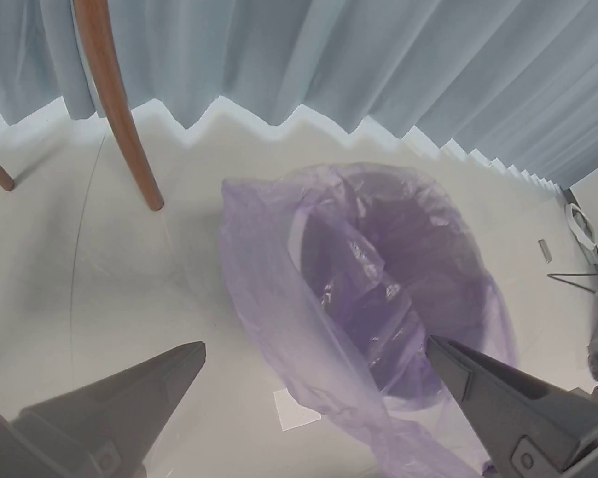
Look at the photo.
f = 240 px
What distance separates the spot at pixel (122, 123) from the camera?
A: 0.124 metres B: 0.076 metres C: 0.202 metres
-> C
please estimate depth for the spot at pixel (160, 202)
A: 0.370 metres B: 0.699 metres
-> A
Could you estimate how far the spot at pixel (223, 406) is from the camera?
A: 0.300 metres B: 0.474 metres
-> A
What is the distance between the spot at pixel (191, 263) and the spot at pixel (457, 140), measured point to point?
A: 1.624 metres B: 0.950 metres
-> B
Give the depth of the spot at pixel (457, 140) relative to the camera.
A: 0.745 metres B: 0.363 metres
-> A
